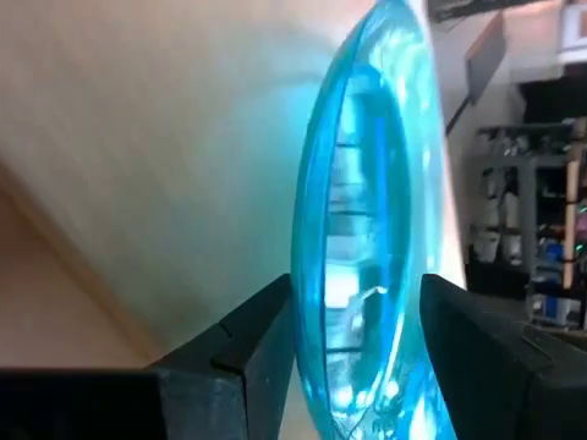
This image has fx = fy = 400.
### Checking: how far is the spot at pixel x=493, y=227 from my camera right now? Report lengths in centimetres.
It's about 393.2 cm away.

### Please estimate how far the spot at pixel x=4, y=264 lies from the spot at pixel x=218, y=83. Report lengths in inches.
Somewhere around 3.0 in.

